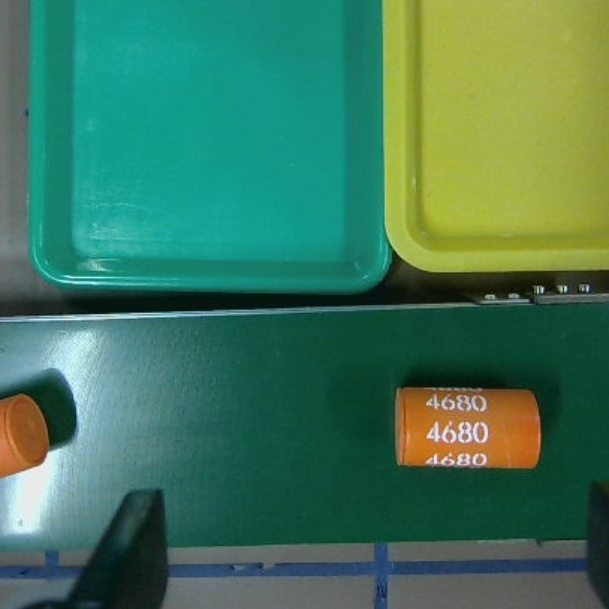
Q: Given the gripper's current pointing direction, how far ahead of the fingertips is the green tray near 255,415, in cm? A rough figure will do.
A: 28 cm from the fingertips.
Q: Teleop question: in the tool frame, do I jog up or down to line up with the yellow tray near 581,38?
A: In the tool frame, the vertical direction toward the yellow tray near 581,38 is up.
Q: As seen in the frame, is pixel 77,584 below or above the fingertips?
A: Pixel 77,584 appears below the fingertips in the frame.
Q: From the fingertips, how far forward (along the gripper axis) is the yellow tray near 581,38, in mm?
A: Still 354 mm.
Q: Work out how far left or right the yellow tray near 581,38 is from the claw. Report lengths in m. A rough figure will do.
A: For the yellow tray near 581,38: 0.17 m to the right.
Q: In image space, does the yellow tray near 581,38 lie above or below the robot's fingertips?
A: In the picture, the yellow tray near 581,38 is above the robot's fingertips.
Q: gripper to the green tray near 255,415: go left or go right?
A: Left, that's it.
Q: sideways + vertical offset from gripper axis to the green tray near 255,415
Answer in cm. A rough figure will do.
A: To center the green tray near 255,415 on the tool axis, the gripper moves 5 cm to the left and 7 cm down.
